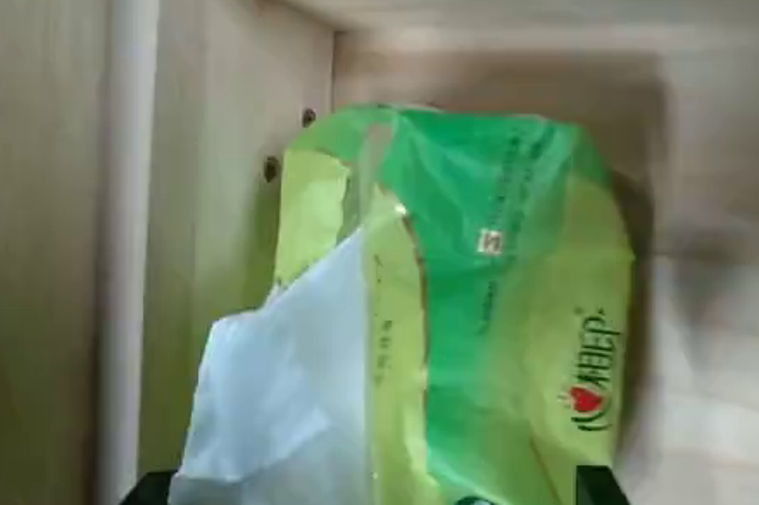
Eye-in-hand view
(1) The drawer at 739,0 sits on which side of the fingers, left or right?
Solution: right
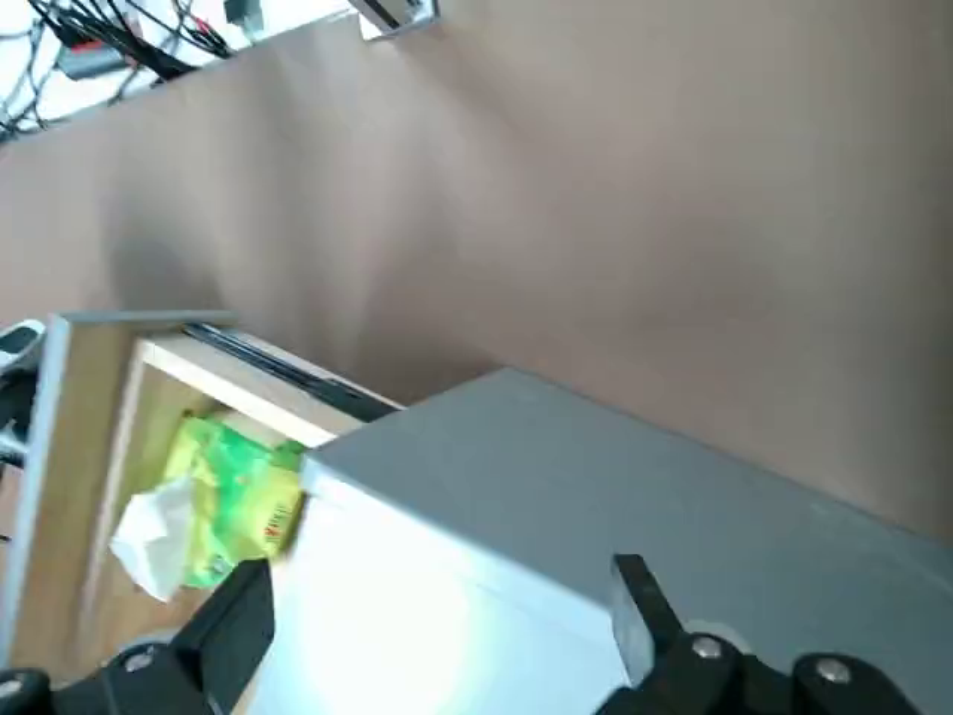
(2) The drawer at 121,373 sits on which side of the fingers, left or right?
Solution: left
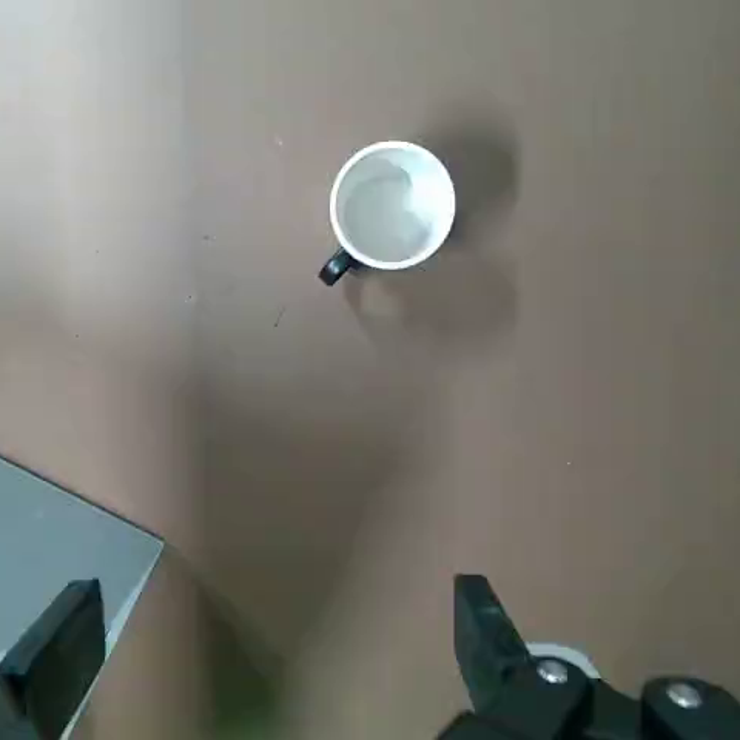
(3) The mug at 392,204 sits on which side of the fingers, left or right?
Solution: right
